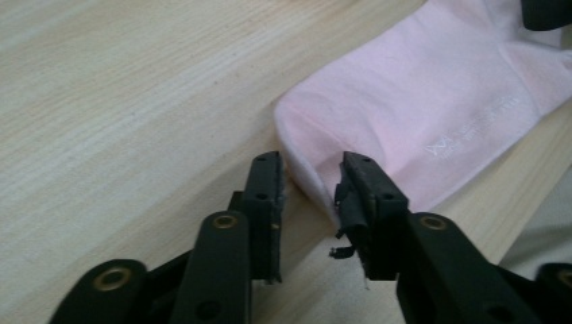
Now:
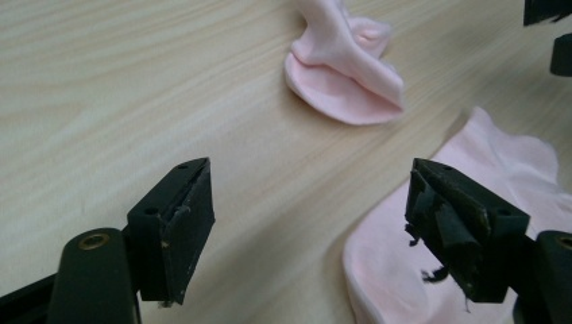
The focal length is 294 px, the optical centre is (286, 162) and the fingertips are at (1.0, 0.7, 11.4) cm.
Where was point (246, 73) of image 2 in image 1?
out of view
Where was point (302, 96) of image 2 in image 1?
out of view
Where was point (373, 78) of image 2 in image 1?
out of view
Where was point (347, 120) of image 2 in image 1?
out of view
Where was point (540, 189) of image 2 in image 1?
[541, 48]
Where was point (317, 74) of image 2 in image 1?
out of view
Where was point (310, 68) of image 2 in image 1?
out of view
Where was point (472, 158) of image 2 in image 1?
[459, 18]
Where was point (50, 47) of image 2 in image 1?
out of view
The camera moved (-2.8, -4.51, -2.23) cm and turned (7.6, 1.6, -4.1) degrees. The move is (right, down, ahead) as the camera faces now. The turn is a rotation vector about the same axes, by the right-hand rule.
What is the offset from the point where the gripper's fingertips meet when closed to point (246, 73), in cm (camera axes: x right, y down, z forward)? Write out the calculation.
Match in image 1: out of view, so can't triangulate
Estimated depth ~ 17.8 cm
Right of the camera = (x - centre x) * depth / focal length = (246 - 286) * 17.8 / 294 = -2.4 cm
Down from the camera = (y - centre y) * depth / focal length = (73 - 162) * 17.8 / 294 = -5.4 cm
From the fingertips = (right, down, depth) - fingertips = (-2.4, -5.4, 17.8) - (1.0, 0.7, 11.4) = (-3.4, -6.1, 6.4) cm
Between the fingers? no
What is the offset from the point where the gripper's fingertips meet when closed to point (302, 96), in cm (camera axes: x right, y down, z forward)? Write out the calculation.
Match in image 1: out of view, so can't triangulate
Estimated depth ~ 16.6 cm
Right of the camera = (x - centre x) * depth / focal length = (302 - 286) * 16.6 / 294 = 0.9 cm
Down from the camera = (y - centre y) * depth / focal length = (96 - 162) * 16.6 / 294 = -3.7 cm
From the fingertips = (right, down, depth) - fingertips = (0.9, -3.7, 16.6) - (1.0, 0.7, 11.4) = (-0.1, -4.4, 5.2) cm
Between the fingers? no
